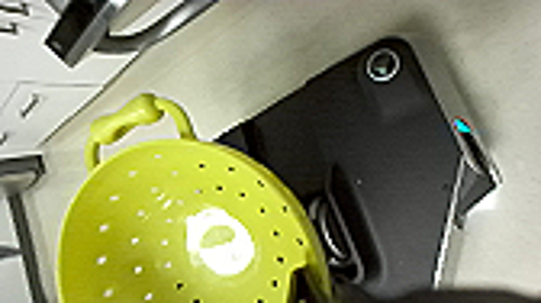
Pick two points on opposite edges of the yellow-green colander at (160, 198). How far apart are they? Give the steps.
Actual size ≈ 12.0 cm
Endpoints: (75, 198), (294, 198)
Size in pixels = 294 - 75 = 219 px
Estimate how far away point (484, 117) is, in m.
0.671
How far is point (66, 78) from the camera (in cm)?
133.1
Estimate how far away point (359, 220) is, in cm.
54.7
